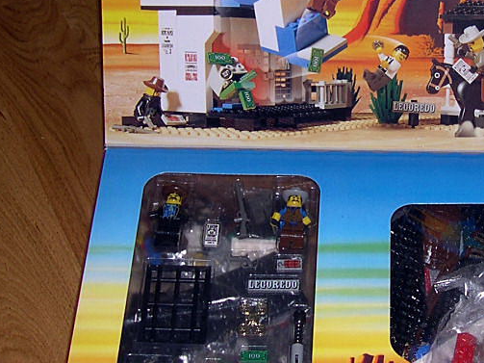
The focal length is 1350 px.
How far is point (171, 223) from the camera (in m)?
0.89
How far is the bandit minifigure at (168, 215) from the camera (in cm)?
89.8
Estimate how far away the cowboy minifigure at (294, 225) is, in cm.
89.9
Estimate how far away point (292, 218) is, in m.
0.89
